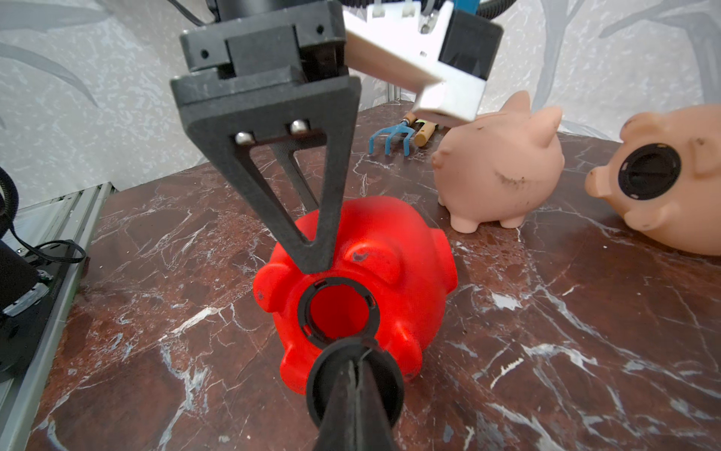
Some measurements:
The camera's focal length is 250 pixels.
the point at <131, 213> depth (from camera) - 400 millimetres
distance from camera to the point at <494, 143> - 224 millimetres
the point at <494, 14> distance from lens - 145 millimetres
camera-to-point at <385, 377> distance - 90 millimetres
